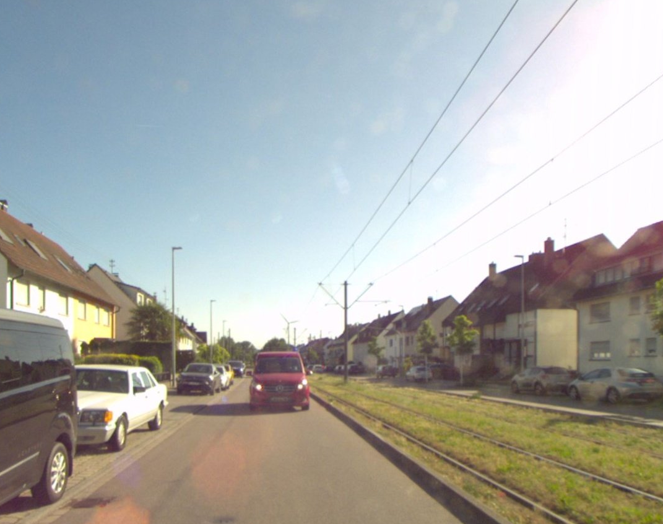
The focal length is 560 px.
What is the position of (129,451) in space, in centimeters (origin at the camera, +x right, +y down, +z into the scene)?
(-382, 351, 974)

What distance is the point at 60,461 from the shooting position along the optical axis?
5.77 meters

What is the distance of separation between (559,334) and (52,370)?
49518 mm

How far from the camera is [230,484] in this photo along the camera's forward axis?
23.6ft

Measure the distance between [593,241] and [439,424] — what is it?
139 feet

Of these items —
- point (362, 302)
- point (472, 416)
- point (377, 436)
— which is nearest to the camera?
point (377, 436)

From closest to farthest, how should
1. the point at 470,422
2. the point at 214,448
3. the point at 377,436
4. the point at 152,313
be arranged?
1. the point at 214,448
2. the point at 377,436
3. the point at 470,422
4. the point at 152,313

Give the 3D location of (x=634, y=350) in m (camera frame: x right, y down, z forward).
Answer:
(18.79, 5.84, 37.44)

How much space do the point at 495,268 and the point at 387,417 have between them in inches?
2202

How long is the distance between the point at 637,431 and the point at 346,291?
2675 centimetres

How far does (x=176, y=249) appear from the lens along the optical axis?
3502 cm

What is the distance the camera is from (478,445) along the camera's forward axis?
11443 millimetres

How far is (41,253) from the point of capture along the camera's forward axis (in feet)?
104

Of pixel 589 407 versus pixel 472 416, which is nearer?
pixel 472 416

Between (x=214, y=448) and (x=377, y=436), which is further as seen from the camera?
(x=377, y=436)

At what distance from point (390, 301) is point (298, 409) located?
2104cm

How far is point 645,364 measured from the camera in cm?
3610

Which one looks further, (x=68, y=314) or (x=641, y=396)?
(x=68, y=314)

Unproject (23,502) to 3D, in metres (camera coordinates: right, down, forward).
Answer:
(-3.01, 2.30, 4.86)

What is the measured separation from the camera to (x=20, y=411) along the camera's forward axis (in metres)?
4.68

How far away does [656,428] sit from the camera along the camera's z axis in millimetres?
15019

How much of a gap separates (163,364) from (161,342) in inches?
86.0

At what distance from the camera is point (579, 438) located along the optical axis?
41.1 ft
